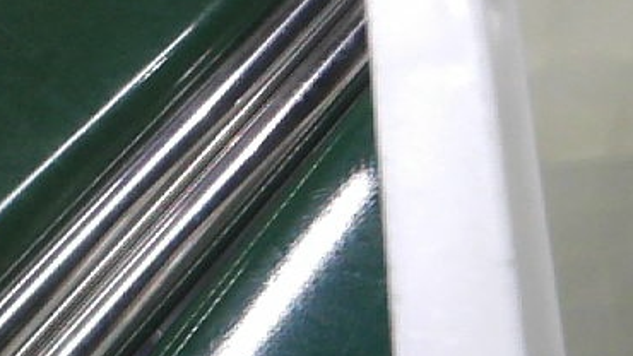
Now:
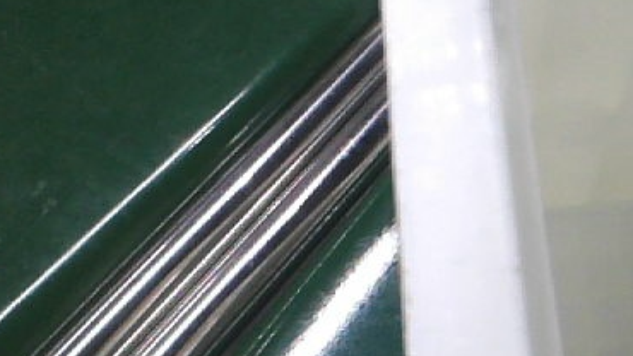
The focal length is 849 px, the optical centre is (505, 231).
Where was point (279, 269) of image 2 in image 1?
[229, 224]
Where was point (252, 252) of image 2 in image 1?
[199, 206]
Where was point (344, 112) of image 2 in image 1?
[297, 52]
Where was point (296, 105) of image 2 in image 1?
[245, 45]
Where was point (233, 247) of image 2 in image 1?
[178, 200]
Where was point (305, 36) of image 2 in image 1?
out of view
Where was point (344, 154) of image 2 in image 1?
[298, 99]
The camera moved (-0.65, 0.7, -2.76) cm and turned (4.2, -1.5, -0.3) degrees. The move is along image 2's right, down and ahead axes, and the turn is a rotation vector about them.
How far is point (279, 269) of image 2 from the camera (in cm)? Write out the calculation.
Match in image 1: (229, 224)
Lens distortion: small
Corrected for the turn = (229, 224) rotated by (-4.2, 1.5, 0.3) degrees = (253, 285)
Disparity in x = 253 - 279 = -26 px
Pixels from centre = 253 - 505 = -252 px
Depth = (focal length · move right - pixels from centre · move ahead) / disparity = (849 · (-0.65) - (-252) · (-2.76)) / (-26) = (-551.85 - 695.52) / (-26) = -1247.37 / (-26) = 48.0 cm
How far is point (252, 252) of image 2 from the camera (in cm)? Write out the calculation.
Match in image 1: (199, 206)
Lens distortion: small
Corrected for the turn = (199, 206) rotated by (-4.2, 1.5, 0.3) degrees = (224, 267)
Disparity in x = 224 - 252 = -28 px
Pixels from centre = 224 - 505 = -281 px
Depth = (focal length · move right - pixels from centre · move ahead) / disparity = (849 · (-0.65) - (-281) · (-2.76)) / (-28) = (-551.85 - 775.56) / (-28) = -1327.41 / (-28) = 47.4 cm
